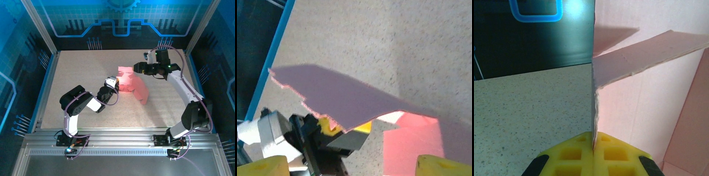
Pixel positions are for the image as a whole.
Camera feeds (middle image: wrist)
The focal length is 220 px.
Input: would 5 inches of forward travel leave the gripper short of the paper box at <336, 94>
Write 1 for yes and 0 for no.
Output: 0
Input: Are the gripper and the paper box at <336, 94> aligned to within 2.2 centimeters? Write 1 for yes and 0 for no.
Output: 1
